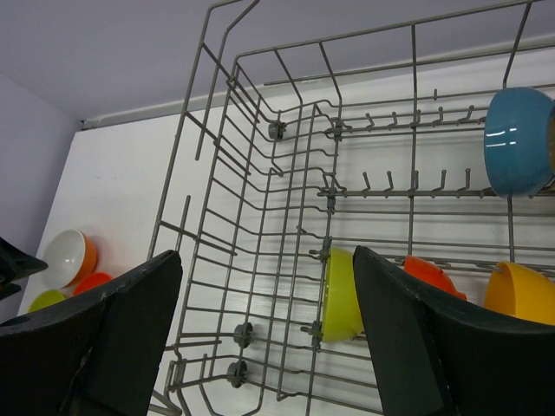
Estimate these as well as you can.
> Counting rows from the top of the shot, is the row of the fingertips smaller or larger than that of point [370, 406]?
Smaller.
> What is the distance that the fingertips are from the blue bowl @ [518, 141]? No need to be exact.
About 28 cm.
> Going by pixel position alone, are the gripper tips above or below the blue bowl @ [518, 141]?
Below.
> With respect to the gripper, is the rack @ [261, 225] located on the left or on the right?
Left.
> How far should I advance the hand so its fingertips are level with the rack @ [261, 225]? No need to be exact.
About 24 cm.
